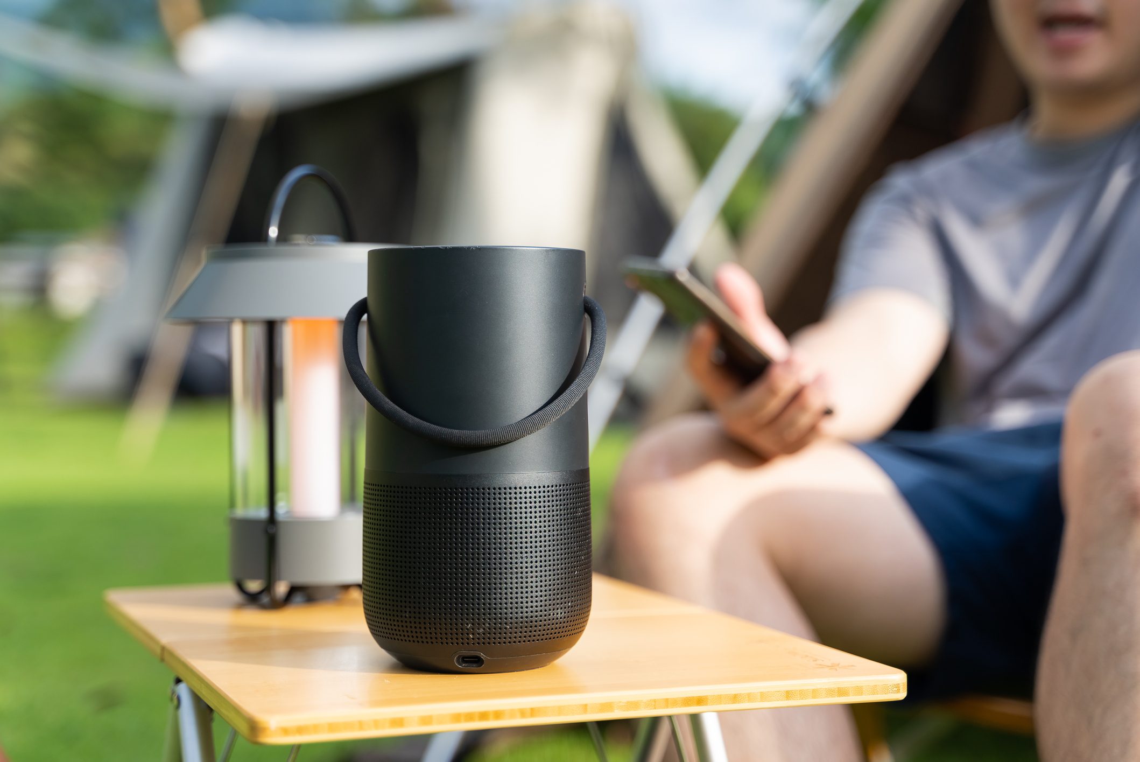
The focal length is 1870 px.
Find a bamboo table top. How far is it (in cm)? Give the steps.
Location: (401, 700)
Endpoints: (111, 609), (903, 678)
Apparent size = sqrt((903 - 111)^2 + (678 - 609)^2) = 795 px
Physical size: about 37.3 cm
Distance from the camera = focal length * physical size / apparent size = 1870 * 37.3 / 795 = 87.7 cm
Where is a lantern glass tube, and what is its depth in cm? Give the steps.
Location: (294, 421)
Endpoints: (281, 321), (303, 517)
Apparent size = sqrt((303 - 281)^2 + (517 - 321)^2) = 197 px
Physical size: about 11.7 cm
Distance from the camera = focal length * physical size / apparent size = 1870 * 11.7 / 197 = 111.1 cm
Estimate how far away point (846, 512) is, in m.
1.18
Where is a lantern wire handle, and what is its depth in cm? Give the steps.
Location: (272, 370)
Endpoints: (261, 602), (309, 165)
Apparent size = sqrt((309 - 261)^2 + (602 - 165)^2) = 440 px
Physical size: about 25.8 cm
Distance from the camera = focal length * physical size / apparent size = 1870 * 25.8 / 440 = 109.7 cm
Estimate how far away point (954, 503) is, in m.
1.22
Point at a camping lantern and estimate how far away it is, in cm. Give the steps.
Location: (291, 404)
Endpoints: (281, 181), (297, 592)
Apparent size = sqrt((297 - 281)^2 + (592 - 181)^2) = 411 px
Physical size: about 24.1 cm
Distance from the camera = focal length * physical size / apparent size = 1870 * 24.1 / 411 = 109.7 cm
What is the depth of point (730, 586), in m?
1.09
